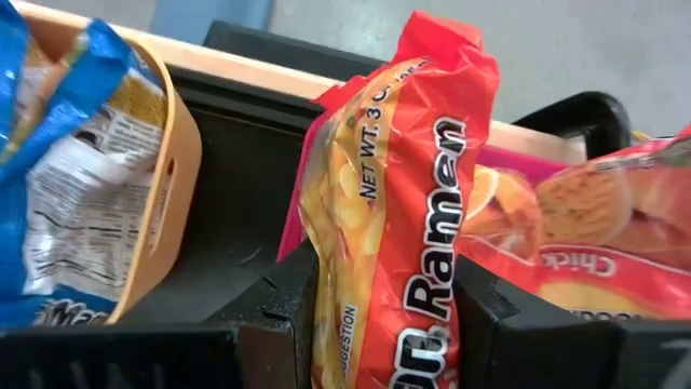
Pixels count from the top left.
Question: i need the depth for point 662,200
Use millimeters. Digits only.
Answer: 132

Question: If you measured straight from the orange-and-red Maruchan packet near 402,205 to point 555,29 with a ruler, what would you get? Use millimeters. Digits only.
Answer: 1338

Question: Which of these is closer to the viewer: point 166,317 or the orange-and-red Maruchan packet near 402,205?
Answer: orange-and-red Maruchan packet near 402,205

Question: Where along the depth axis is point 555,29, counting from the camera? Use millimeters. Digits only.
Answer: 1110

